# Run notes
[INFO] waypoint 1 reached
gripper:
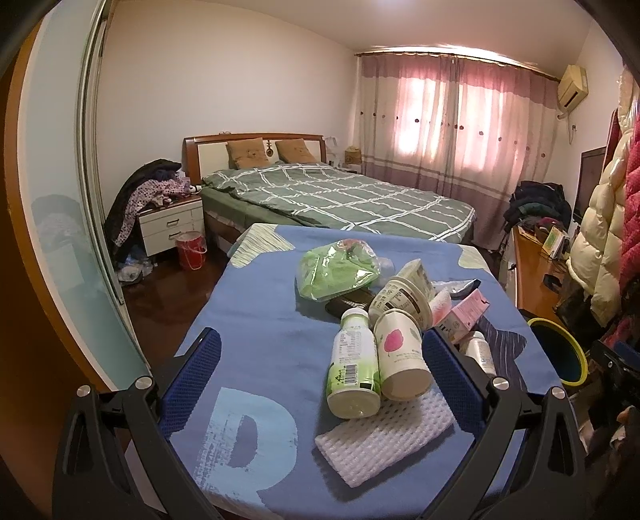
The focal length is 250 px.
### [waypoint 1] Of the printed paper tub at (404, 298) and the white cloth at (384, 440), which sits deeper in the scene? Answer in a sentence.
I'd go with the printed paper tub.

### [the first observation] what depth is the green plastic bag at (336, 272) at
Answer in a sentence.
It's roughly 0.399 m from the lens.

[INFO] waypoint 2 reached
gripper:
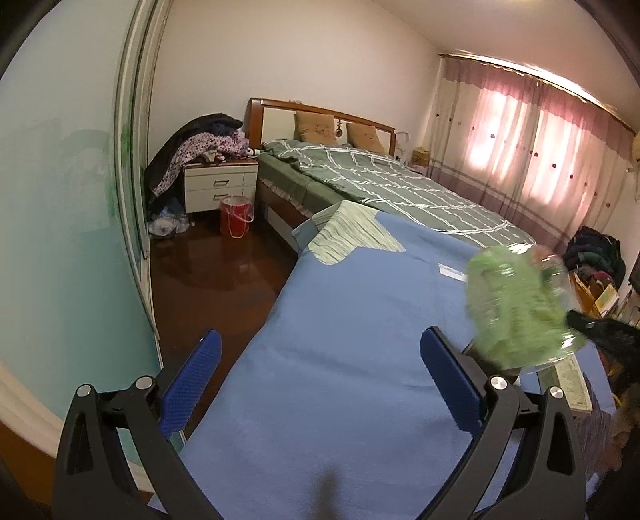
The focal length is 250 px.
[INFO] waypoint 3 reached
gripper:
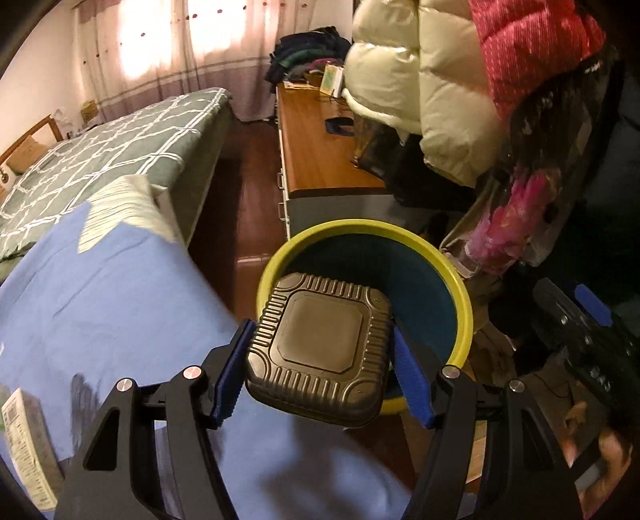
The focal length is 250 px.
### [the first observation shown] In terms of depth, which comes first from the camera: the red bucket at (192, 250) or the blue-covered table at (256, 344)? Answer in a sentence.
The blue-covered table is nearer the lens.

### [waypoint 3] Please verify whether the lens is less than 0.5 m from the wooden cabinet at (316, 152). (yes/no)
No.

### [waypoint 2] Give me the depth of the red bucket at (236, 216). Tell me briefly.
Approximately 1.686 m.

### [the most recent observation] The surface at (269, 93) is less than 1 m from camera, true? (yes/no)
No.

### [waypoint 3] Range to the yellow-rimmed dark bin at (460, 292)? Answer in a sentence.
It's roughly 0.254 m from the lens.

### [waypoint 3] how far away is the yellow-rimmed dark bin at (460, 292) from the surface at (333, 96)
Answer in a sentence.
My estimate is 1.438 m.

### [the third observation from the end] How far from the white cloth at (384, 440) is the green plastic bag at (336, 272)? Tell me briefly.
About 0.267 m, straight-line.

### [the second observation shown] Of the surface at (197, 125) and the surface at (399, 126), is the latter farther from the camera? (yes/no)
Yes.

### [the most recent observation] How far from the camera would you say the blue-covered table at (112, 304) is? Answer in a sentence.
The depth is 0.166 m.

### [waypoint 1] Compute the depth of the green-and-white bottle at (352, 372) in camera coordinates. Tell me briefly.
0.218 m from the camera.

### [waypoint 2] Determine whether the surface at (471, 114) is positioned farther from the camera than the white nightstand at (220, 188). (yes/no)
Yes.

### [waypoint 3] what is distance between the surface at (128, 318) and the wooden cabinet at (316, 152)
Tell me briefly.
approx 0.700 m

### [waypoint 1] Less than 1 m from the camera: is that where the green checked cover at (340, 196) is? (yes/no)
No.

